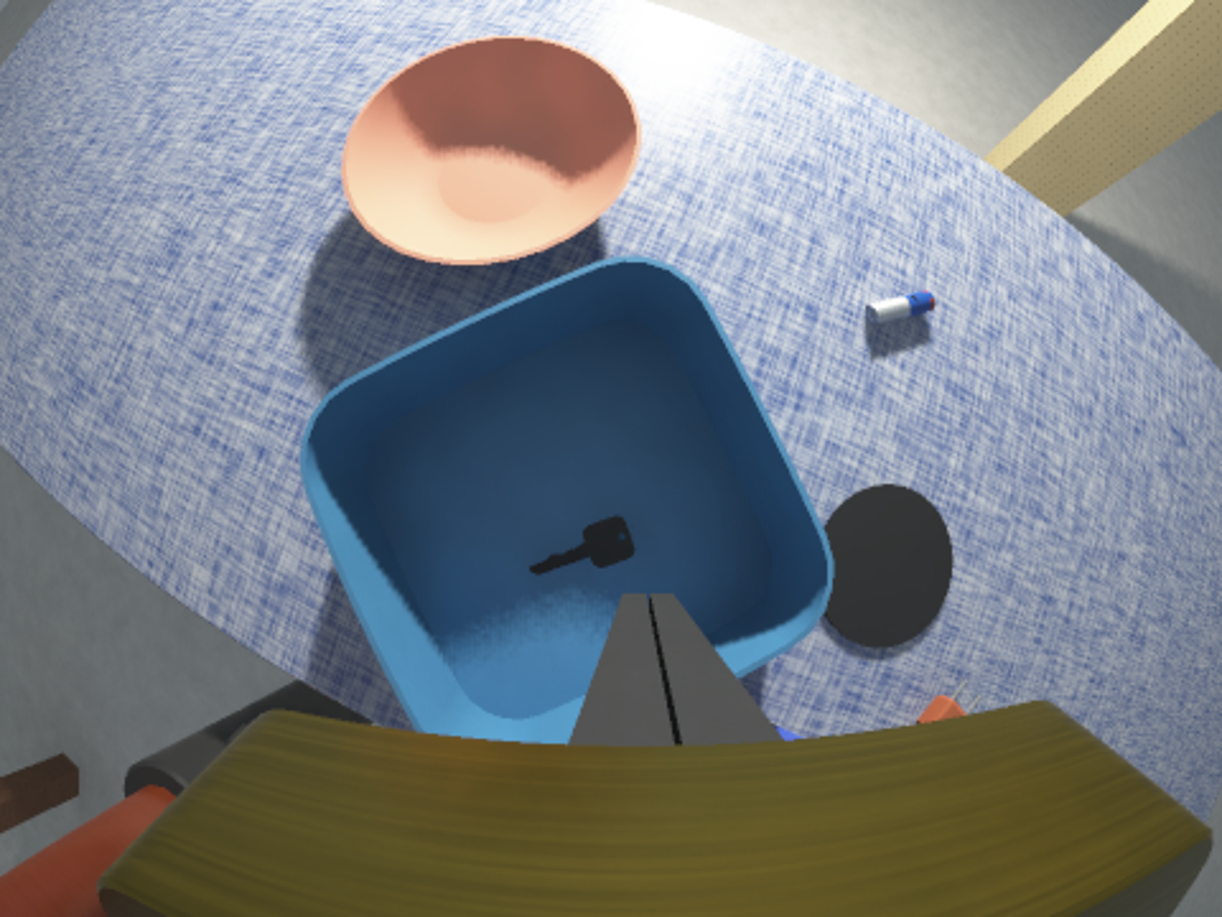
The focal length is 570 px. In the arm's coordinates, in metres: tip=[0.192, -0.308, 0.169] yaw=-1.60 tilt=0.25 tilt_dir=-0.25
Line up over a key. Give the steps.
Key: at (594, 546)
Going straight down, the gripper lands at: (613, 570)
Offset right in the image ≈ -0.010 m
Offset up in the image ≈ 0.014 m
Image right, in the arm's axes = (cos(yaw), sin(yaw)) = (cos(-1.60), sin(-1.60)) = (-0.029, -1.000)
Image up, in the arm's axes = (-sin(yaw), cos(yaw)) = (1.000, -0.029)
Move = offset right × image right + offset up × image up = -0.010 × (-0.029, -1.000) + 0.014 × (1.000, -0.029) = (0.014, 0.010) m
Goal = tip + move = (0.192, -0.308) + (0.014, 0.010) = (0.206, -0.298) m
Length of the move = √(0.014² + 0.010²) = 0.017 m
Lined up before moving (within 0.02 m)? 0.017 < 0.02, so yes
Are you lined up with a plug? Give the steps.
Plug: at (948, 706)
Going straight down, the gripper lands at: (613, 570)
Offset right in the image ≈ 0.206 m
Offset up in the image ≈ -0.090 m
Image right, in the arm's axes = (cos(yaw), sin(yaw)) = (cos(-1.60), sin(-1.60)) = (-0.029, -1.000)
Image up, in the arm's axes = (-sin(yaw), cos(yaw)) = (1.000, -0.029)
Move = offset right × image right + offset up × image up = 0.206 × (-0.029, -1.000) + (-0.090) × (1.000, -0.029) = (-0.096, -0.203) m
Goal = tip + move = (0.192, -0.308) + (-0.096, -0.203) = (0.096, -0.511) m
Length of the move = √((-0.096)² + (-0.203)²) = 0.225 m
Lined up (within 0.02 m)? 0.225 ≥ 0.02, so no
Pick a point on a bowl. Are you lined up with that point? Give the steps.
Bowl: at (490, 151)
Going straight down, the gripper lands at: (613, 570)
Offset right in the image ≈ -0.084 m
Offset up in the image ≈ 0.255 m
Image right, in the arm's axes = (cos(yaw), sin(yaw)) = (cos(-1.60), sin(-1.60)) = (-0.029, -1.000)
Image up, in the arm's axes = (-sin(yaw), cos(yaw)) = (1.000, -0.029)
Move = offset right × image right + offset up × image up = -0.084 × (-0.029, -1.000) + 0.255 × (1.000, -0.029) = (0.257, 0.077) m
Goal = tip + move = (0.192, -0.308) + (0.257, 0.077) = (0.449, -0.231) m
Length of the move = √(0.257² + 0.077²) = 0.268 m
Lined up (within 0.02 m)? 0.268 ≥ 0.02, so no
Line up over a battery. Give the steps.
Battery: at (899, 306)
Going straight down, the gripper lands at: (613, 570)
Offset right in the image ≈ 0.174 m
Offset up in the image ≈ 0.158 m
Image right, in the arm's axes = (cos(yaw), sin(yaw)) = (cos(-1.60), sin(-1.60)) = (-0.029, -1.000)
Image up, in the arm's axes = (-sin(yaw), cos(yaw)) = (1.000, -0.029)
Move = offset right × image right + offset up × image up = 0.174 × (-0.029, -1.000) + 0.158 × (1.000, -0.029) = (0.153, -0.179) m
Goal = tip + move = (0.192, -0.308) + (0.153, -0.179) = (0.345, -0.487) m
Length of the move = √(0.153² + (-0.179)²) = 0.235 m
Lined up before moving (within 0.02 m)? 0.235 ≥ 0.02, so no
